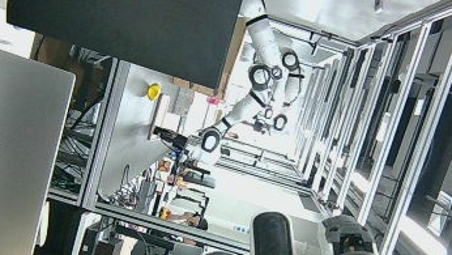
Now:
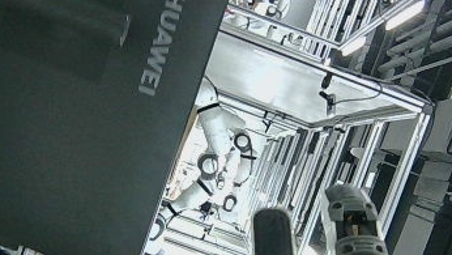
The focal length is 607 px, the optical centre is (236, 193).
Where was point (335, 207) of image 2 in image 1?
moved
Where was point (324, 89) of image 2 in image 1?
out of view
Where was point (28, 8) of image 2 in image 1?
out of view
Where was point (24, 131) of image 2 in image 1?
out of view
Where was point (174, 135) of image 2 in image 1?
out of view
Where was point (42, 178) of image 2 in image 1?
out of view
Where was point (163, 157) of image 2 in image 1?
out of view
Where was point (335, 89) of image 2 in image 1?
out of view
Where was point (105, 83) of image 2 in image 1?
out of view
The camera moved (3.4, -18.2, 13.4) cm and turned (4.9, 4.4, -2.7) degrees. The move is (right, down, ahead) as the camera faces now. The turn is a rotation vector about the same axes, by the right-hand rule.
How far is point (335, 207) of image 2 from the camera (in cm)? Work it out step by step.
In image 1: it moved, so can't triangulate
Depth ≈ 22.4 cm
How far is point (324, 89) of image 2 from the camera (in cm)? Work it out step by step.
In image 1: out of view, so can't triangulate
Depth ≈ 224.6 cm
